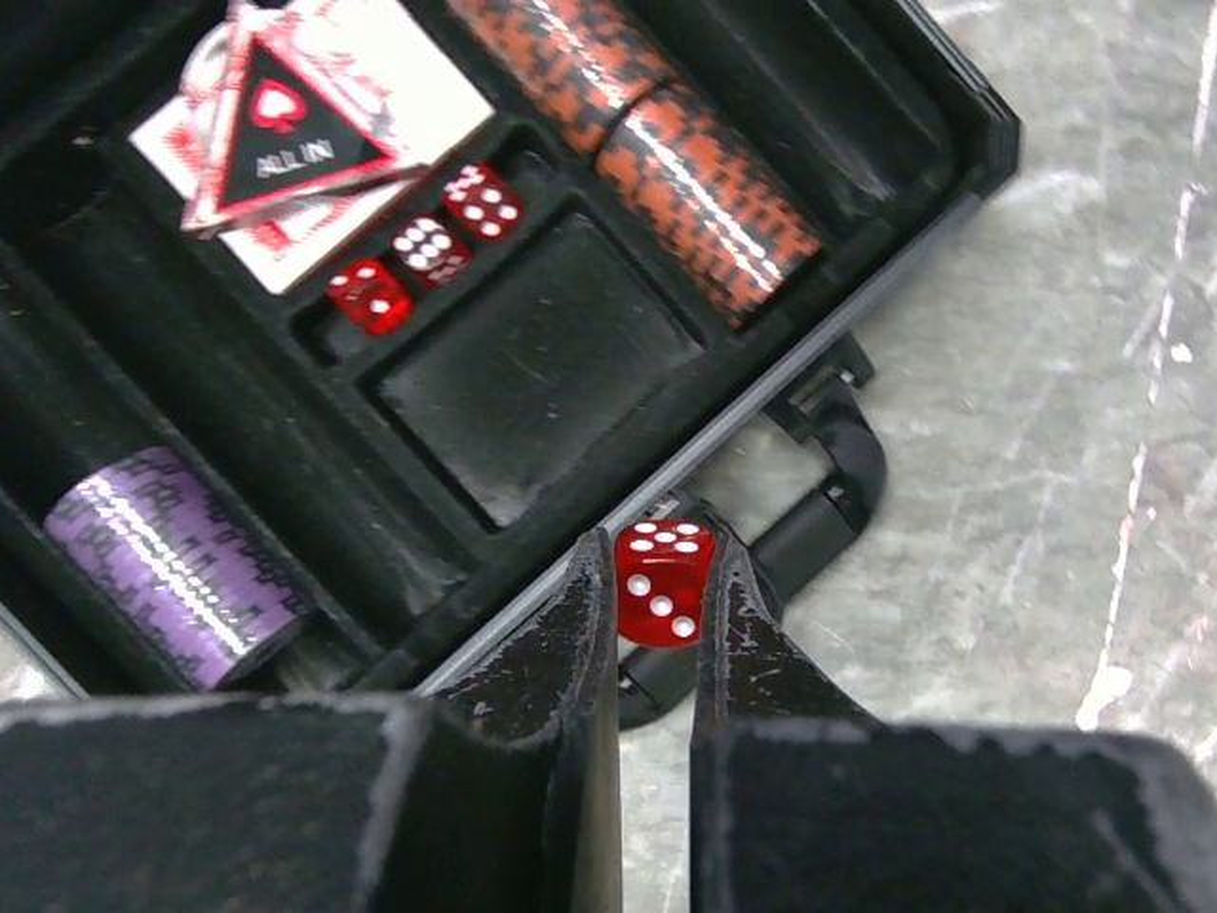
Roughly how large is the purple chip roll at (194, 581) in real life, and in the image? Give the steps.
Real size ≈ 7.0 cm
Endpoints: (94, 475), (265, 656)
Size in the image = sqrt((265 - 94)^2 + (656 - 475)^2) = 249 px
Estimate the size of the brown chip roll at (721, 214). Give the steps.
Real size ≈ 6.8 cm
Endpoints: (631, 111), (782, 282)
Size in the image = sqrt((782 - 631)^2 + (282 - 111)^2) = 228 px
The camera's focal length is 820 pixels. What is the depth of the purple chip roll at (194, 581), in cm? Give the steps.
Distance from the camera = focal length * real size / size in the image = 820 * 7.0 / 249 = 23.1 cm
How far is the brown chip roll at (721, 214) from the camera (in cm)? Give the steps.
Distance from the camera = focal length * real size / size in the image = 820 * 6.8 / 228 = 24.5 cm
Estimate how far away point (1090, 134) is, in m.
0.30
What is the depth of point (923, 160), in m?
0.27
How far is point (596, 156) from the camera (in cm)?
25.6
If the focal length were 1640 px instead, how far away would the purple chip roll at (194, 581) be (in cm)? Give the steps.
Distance from the camera = focal length * real size / size in the image = 1640 * 7.0 / 249 = 46.1 cm
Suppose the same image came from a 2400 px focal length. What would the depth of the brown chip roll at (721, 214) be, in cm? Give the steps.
Distance from the camera = focal length * real size / size in the image = 2400 * 6.8 / 228 = 71.6 cm
